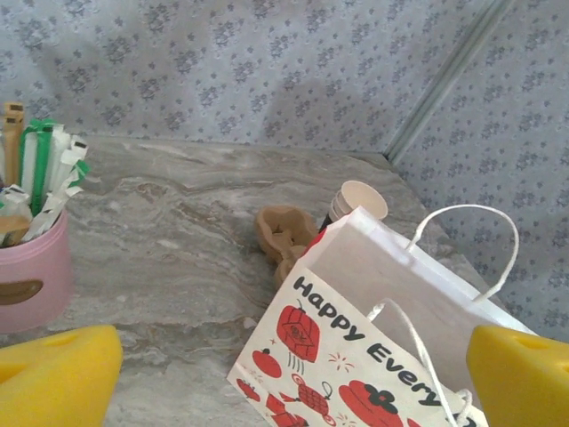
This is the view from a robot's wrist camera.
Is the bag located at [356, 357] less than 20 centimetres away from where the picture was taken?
No

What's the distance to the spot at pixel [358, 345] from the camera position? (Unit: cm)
Somewhere near 26.9 centimetres.

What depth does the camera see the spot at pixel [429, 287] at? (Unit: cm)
Approximately 34.5 centimetres.

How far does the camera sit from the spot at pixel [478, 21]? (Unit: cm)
Approximately 82.9 centimetres.

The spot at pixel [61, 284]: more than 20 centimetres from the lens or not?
Yes

